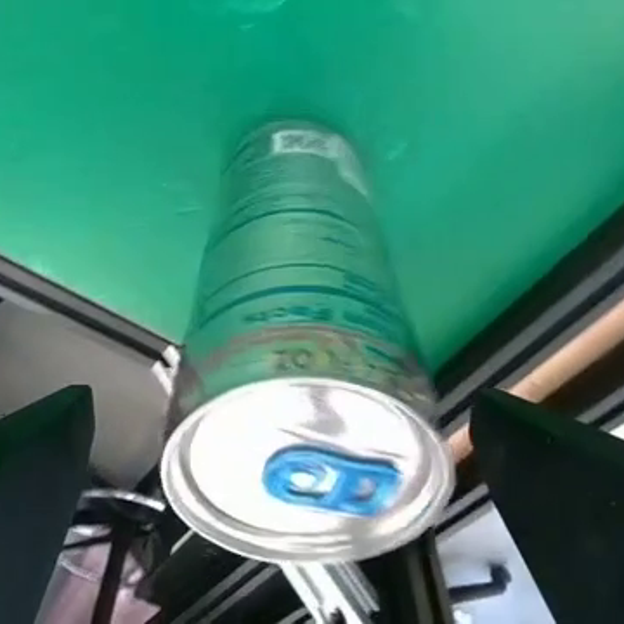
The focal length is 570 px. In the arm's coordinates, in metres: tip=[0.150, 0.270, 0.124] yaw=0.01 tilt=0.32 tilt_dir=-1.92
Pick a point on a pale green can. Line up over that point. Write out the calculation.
Pale green can: at (305, 312)
Going straight down, the gripper lands at: (284, 410)
Offset right in the image ≈ 0.002 m
Offset up in the image ≈ 0.021 m
Image right, in the arm's axes = (cos(yaw), sin(yaw)) = (cos(0.01), sin(0.01)) = (1.000, 0.010)
Image up, in the arm's axes = (-sin(yaw), cos(yaw)) = (-0.010, 1.000)
Move = offset right · image right + offset up · image up = 0.002 · (1.000, 0.010) + 0.021 · (-0.010, 1.000) = (0.002, 0.021) m
New position = tip + move = (0.150, 0.270) + (0.002, 0.021) = (0.152, 0.291) m
Distance to move = √(0.002² + 0.021²) = 0.021 m
Lined up already (within 0.02 m)? 0.021 ≥ 0.02, so no
